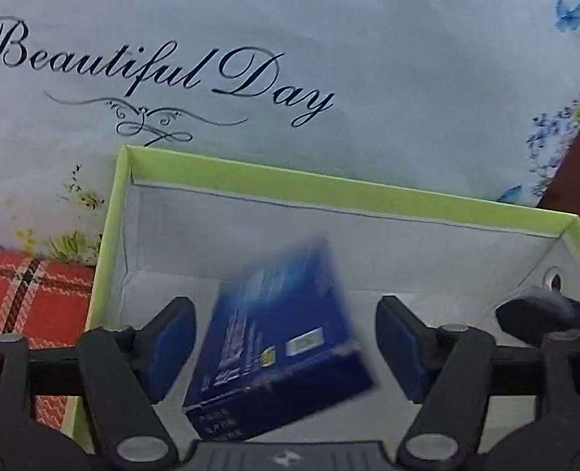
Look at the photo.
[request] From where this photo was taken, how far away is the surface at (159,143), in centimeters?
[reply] 23.2 cm.
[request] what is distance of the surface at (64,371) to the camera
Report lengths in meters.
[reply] 0.088 m.
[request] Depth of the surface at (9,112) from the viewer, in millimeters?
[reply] 208 mm.
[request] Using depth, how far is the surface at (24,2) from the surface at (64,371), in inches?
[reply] 6.5 in.
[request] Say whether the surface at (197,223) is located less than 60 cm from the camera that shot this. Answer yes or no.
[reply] Yes.
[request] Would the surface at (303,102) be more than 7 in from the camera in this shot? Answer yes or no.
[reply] Yes.
